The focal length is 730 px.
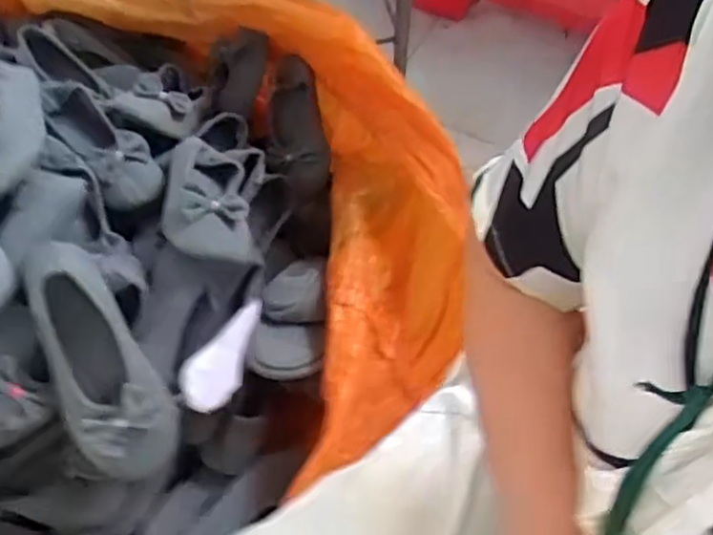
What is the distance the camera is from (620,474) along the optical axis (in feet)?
1.044

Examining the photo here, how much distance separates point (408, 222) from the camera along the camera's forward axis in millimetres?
968

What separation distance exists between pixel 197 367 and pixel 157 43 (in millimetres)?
766

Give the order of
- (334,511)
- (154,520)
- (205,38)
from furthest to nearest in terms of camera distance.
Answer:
(205,38), (154,520), (334,511)

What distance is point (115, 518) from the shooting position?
2.734 feet

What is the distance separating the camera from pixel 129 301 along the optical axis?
75.7 centimetres

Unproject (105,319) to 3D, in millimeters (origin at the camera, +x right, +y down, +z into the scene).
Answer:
(-246, 51, 720)

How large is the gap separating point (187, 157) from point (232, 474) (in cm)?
39.2

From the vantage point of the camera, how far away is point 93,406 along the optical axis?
708mm

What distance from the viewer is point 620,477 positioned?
319 millimetres

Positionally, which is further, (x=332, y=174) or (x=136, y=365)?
(x=332, y=174)

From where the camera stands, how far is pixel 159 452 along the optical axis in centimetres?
72.9

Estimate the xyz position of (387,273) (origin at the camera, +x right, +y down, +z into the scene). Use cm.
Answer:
(3.9, 0.8, 94.0)

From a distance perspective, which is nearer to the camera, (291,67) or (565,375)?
(565,375)

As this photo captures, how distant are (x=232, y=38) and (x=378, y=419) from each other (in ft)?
2.089

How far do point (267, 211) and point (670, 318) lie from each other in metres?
0.797

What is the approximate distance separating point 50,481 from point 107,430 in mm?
172

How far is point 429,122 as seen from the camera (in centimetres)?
94.2

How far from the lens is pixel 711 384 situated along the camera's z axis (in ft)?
0.873

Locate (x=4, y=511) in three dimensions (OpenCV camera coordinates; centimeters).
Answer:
(-39.9, 27.6, 83.1)

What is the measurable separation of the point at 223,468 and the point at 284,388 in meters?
0.118

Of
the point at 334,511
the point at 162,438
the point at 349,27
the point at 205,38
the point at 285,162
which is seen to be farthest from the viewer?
the point at 205,38

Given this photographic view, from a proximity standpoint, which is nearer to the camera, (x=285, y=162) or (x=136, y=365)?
(x=136, y=365)
